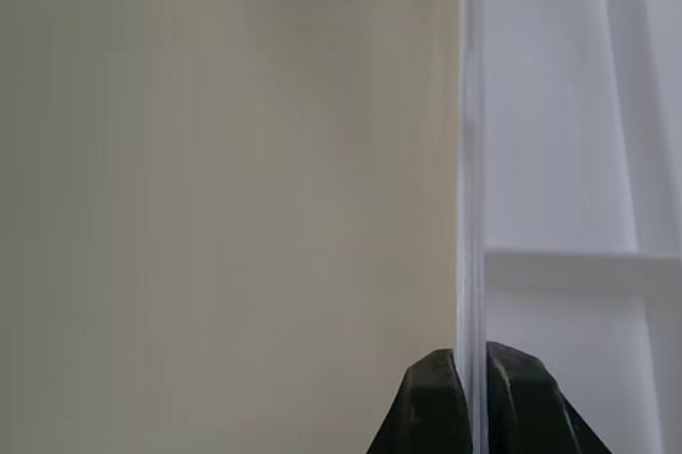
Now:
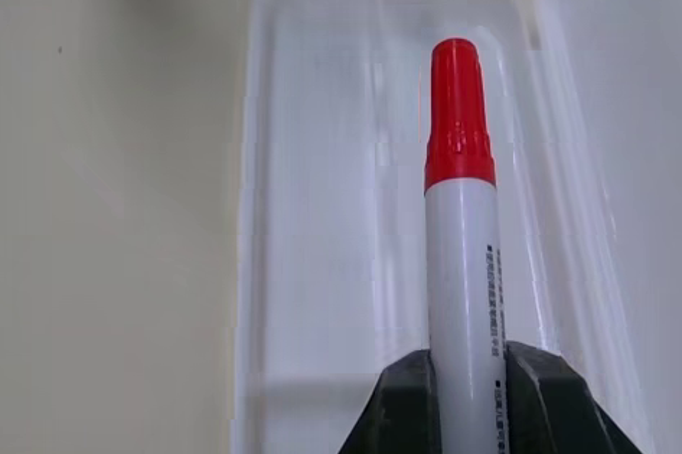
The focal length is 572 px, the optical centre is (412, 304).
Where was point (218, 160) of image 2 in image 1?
[434, 54]
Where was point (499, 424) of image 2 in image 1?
moved
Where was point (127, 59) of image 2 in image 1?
out of view
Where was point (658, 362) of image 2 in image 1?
out of view
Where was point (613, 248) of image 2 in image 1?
out of view
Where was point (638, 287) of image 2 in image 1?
out of view
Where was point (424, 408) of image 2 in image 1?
on the gripper
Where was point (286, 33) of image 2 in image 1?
out of view
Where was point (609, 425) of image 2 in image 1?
on the gripper
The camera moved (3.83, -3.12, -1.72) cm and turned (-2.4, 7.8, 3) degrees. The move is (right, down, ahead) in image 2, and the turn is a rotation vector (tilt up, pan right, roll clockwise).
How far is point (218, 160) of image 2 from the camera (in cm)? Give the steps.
In image 1: (434, 54)
Lens distortion: small
With the camera's turn undone = (434, 54) rotated by (2.4, -7.8, -3) degrees = (341, 25)
Shift in y = 25 - 160 = -135 px
Pixels from centre = 25 - 304 = -279 px
Depth = (focal length * move down - pixels from centre * move ahead) / shift = (572 * (-3.12) - (-279) * (-1.72)) / (-135) = (-1784.64 - 479.88) / (-135) = -2264.52 / (-135) = 16.8 cm
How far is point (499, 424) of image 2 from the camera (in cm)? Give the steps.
In image 1: it moved, so can't triangulate
Estimated depth ~ 8.7 cm
